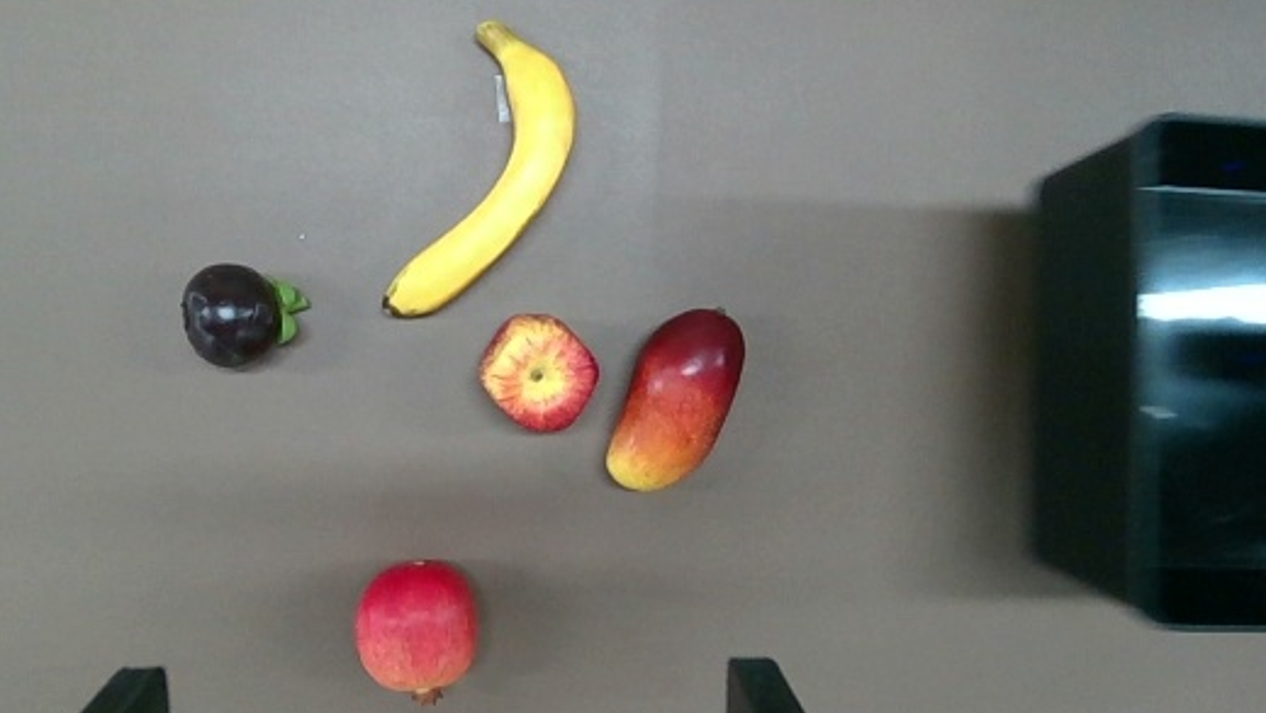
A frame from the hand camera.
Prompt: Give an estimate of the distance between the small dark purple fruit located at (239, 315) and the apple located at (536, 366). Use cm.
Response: 17.8 cm

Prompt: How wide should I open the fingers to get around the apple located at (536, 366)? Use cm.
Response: 6.7 cm

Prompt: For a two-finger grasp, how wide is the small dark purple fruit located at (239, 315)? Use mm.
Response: 67 mm

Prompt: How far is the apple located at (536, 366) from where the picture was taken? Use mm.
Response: 552 mm

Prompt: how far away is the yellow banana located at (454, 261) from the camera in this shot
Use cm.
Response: 57.2 cm

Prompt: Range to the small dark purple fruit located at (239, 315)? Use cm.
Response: 55.7 cm

